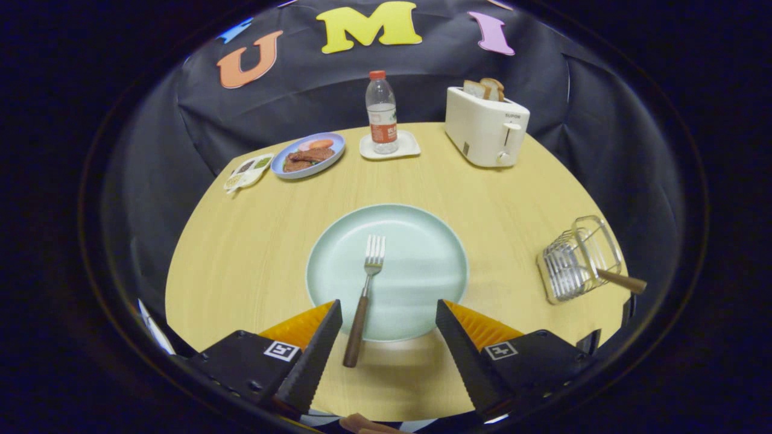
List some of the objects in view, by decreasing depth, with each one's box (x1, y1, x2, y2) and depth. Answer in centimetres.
blue plate: [271, 133, 345, 179], 46.4 cm
white tray: [359, 130, 421, 160], 45.4 cm
brown meat: [288, 148, 334, 163], 42.3 cm
brown meat: [283, 156, 312, 173], 41.6 cm
clear plastic bottle: [365, 71, 399, 154], 30.8 cm
white toaster: [445, 87, 530, 167], 30.0 cm
bread slice: [463, 80, 491, 99], 29.3 cm
fork with wooden handle: [343, 235, 385, 368], 26.8 cm
light green plate: [306, 204, 469, 342], 25.0 cm

